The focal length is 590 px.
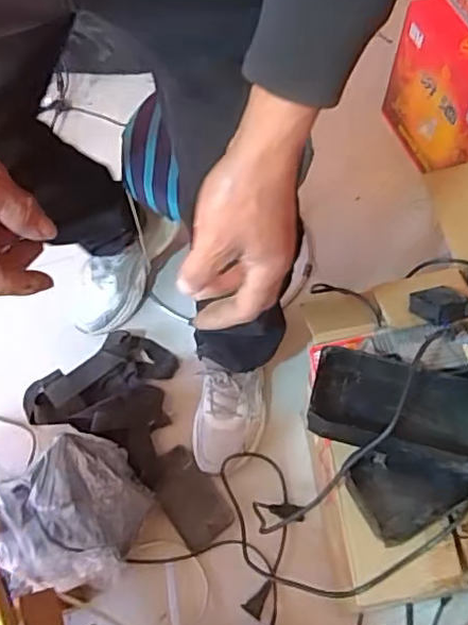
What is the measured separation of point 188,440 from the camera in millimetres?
1009

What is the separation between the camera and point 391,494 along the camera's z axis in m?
0.66

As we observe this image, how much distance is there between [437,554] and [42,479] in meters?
0.55

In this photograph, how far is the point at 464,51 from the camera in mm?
1012

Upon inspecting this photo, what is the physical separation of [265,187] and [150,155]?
1.720 ft

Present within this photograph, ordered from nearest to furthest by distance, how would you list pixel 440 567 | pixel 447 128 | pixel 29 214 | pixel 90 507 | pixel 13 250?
pixel 29 214 < pixel 13 250 < pixel 440 567 < pixel 90 507 < pixel 447 128

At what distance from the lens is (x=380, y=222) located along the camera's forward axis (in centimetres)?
117.4

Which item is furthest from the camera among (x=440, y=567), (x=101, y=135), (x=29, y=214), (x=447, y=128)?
(x=101, y=135)

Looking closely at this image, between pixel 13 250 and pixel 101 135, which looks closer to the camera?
pixel 13 250

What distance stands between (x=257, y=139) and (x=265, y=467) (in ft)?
2.27

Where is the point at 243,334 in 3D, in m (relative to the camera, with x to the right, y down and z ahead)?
(0.016, 0.031, 0.890)

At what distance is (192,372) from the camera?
1.05 m

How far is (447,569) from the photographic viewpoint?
616mm

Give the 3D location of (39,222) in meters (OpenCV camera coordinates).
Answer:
(-0.127, -0.060, 0.403)

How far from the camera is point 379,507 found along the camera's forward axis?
2.154 ft

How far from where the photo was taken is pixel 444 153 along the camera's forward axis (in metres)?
1.13

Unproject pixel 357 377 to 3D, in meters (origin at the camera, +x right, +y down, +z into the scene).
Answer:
(0.140, 0.074, 0.667)

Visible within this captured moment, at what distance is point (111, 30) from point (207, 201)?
1093mm

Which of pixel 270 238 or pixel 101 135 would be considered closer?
pixel 270 238

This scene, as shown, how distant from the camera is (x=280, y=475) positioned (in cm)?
96.7

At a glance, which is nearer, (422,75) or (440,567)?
(440,567)

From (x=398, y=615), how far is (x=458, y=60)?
92.3 cm

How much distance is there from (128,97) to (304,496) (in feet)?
2.99
